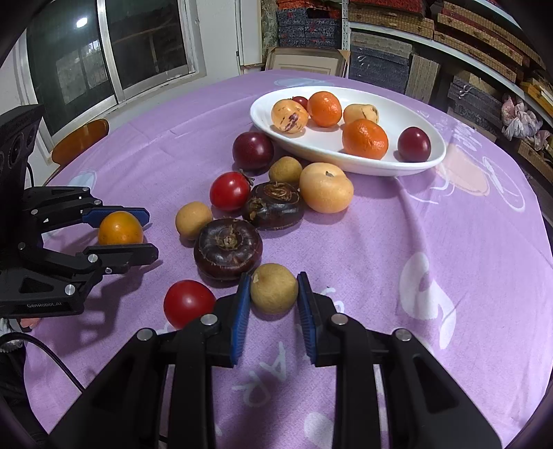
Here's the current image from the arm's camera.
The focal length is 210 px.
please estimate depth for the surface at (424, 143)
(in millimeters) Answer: It's about 170 millimeters away.
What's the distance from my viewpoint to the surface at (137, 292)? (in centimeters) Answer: 13.0 centimeters or so.
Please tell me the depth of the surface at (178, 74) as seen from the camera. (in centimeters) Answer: That's 107.4 centimeters.
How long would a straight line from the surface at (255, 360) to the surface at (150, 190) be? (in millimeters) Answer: My estimate is 199 millimeters.
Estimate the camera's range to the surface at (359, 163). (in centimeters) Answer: Around 15.7 centimeters.
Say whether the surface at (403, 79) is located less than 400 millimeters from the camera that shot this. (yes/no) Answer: No
